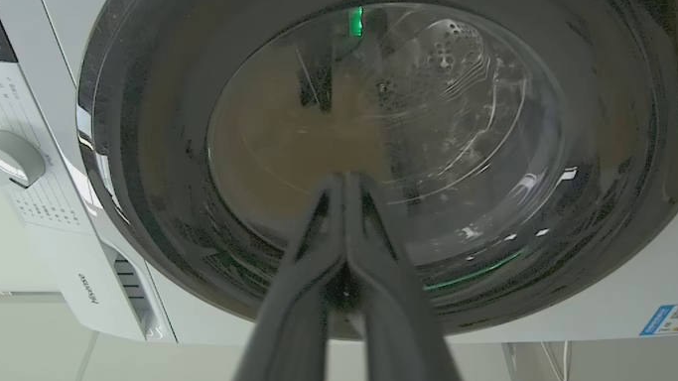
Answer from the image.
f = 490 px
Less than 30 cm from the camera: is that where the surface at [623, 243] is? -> no
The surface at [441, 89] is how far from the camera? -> about 40.5 cm
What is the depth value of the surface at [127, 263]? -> about 49.2 cm
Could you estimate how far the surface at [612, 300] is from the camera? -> about 54.5 cm
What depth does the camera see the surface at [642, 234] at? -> about 42.6 cm
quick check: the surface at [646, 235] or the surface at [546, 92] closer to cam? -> the surface at [546, 92]
